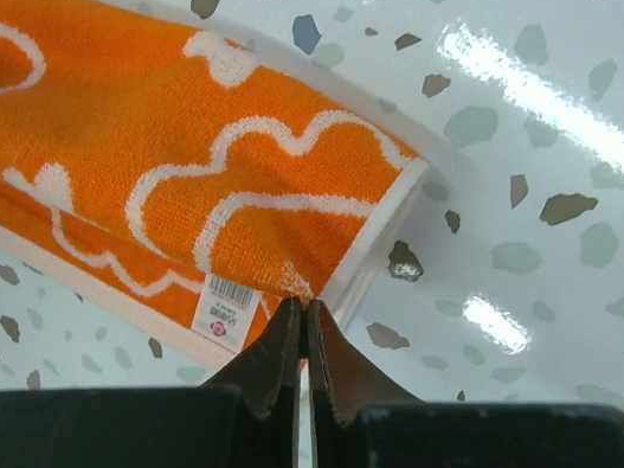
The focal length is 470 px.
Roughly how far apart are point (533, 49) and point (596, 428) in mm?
178

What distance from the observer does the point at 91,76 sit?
0.203m

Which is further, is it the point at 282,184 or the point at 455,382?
the point at 455,382

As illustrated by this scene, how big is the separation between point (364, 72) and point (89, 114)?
0.110 metres

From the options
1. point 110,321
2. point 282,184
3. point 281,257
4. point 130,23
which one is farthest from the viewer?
point 110,321

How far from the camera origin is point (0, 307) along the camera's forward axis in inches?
11.72

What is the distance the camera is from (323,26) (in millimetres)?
197

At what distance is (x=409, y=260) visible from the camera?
0.210 meters

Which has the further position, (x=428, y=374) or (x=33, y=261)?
(x=33, y=261)

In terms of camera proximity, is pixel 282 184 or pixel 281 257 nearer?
pixel 281 257

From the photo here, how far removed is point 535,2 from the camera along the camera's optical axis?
17.3 cm

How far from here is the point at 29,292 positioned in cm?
28.6

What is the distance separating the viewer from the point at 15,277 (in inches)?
11.28

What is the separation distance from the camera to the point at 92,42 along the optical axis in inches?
7.99

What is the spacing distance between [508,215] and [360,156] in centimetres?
7.0

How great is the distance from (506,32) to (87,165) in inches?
6.31

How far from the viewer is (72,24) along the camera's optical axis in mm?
203

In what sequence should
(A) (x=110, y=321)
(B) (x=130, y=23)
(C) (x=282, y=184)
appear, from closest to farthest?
(C) (x=282, y=184) < (B) (x=130, y=23) < (A) (x=110, y=321)

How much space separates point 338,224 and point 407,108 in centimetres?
6.3

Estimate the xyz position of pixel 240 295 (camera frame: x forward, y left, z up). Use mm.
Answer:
(232, 36, -31)

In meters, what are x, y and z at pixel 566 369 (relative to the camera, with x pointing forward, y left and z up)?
(0.201, -0.112, -0.059)

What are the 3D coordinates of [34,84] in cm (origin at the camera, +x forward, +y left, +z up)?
(20.2, 12.0, 6.4)

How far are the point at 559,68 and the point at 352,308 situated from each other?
0.131 meters
